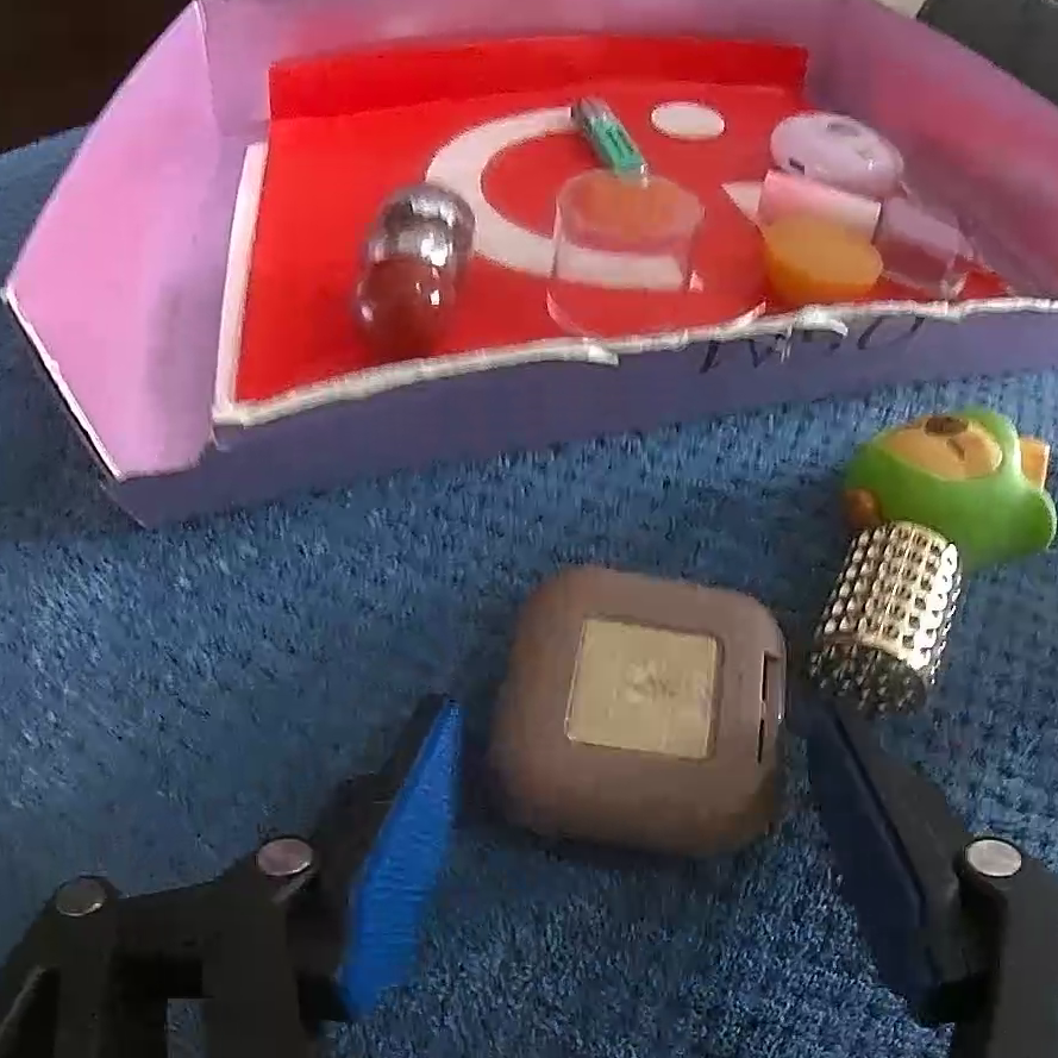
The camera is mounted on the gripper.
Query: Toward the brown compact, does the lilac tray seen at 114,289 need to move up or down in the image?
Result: down
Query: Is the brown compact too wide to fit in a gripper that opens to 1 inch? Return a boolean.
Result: True
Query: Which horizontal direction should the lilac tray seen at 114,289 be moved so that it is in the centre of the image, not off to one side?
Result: right
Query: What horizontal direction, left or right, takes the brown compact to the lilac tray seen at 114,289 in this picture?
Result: left
